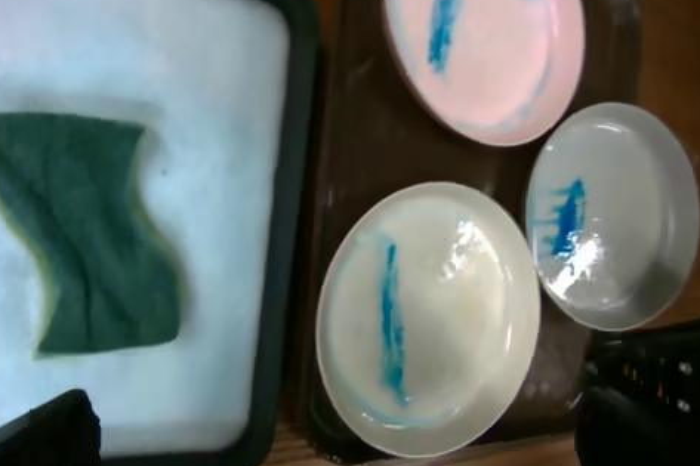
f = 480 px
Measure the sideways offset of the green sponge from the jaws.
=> 122 mm left
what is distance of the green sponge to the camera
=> approximately 230 mm
